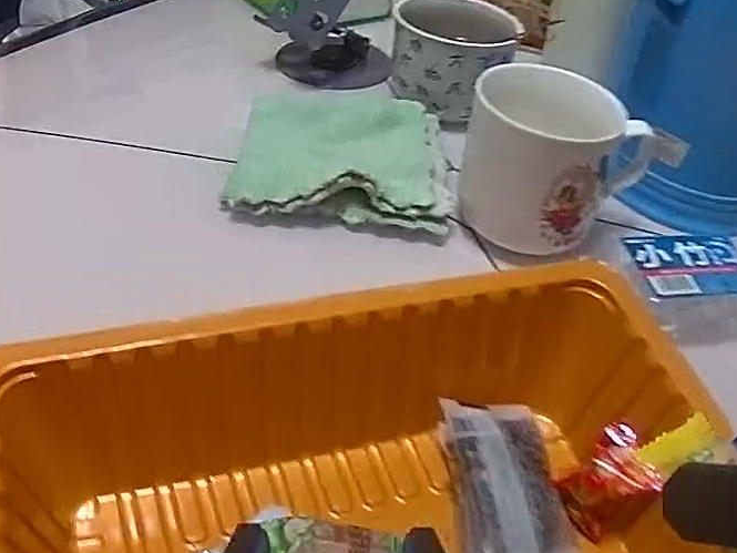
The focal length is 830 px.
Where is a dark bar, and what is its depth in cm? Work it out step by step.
Position in the image: (499, 484)
Endpoints: (453, 499), (554, 482)
Span in the image = sqrt((554 - 453)**2 + (499 - 482)**2) = 102 px
True span ~ 4.1 cm
Depth = focal length * true span / span in the image = 830 * 4.1 / 102 = 33.4 cm
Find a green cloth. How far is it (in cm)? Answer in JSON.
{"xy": [333, 159], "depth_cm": 45.8}
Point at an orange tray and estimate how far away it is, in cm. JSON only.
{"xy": [316, 350], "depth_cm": 31.3}
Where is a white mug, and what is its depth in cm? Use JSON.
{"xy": [544, 159], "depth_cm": 39.5}
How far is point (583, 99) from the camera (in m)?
0.44
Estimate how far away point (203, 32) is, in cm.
62.3
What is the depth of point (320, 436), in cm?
33.6
